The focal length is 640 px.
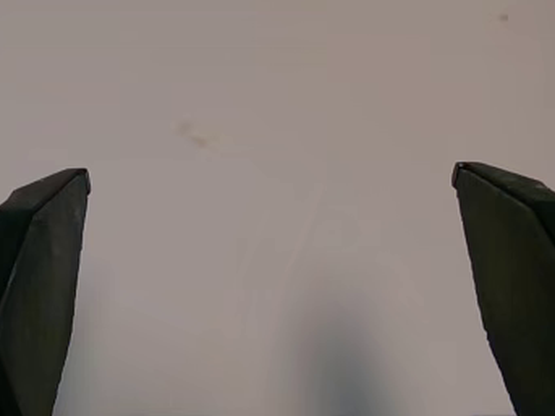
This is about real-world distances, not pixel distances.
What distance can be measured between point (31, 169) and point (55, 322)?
0.124 m

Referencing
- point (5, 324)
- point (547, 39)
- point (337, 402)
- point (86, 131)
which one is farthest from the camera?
point (547, 39)

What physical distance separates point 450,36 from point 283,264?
14.4 cm

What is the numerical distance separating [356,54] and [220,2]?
0.212ft

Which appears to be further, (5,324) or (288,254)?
(288,254)

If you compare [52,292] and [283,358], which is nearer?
[52,292]

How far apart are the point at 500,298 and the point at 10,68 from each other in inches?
7.92

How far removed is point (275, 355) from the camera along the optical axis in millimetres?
186

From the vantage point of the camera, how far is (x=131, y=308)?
0.614 feet

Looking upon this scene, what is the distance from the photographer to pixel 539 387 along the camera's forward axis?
0.095 meters

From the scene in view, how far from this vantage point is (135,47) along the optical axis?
0.253 meters

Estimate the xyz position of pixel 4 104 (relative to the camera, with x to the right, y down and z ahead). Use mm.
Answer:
(-100, -38, 225)

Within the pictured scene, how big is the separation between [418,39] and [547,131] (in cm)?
6.6

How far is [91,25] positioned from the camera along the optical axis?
0.845 ft

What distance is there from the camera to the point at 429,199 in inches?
8.97

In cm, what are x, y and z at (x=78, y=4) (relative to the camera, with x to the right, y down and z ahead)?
(-8.6, -8.8, 26.4)

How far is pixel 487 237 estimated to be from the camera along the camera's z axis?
0.371 feet

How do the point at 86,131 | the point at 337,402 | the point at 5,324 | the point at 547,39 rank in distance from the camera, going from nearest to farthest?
the point at 5,324
the point at 337,402
the point at 86,131
the point at 547,39

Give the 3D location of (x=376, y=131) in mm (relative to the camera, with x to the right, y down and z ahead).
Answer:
(37, -29, 244)

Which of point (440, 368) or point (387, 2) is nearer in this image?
point (440, 368)

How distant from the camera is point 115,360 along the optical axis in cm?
17.7

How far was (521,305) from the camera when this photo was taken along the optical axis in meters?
0.101
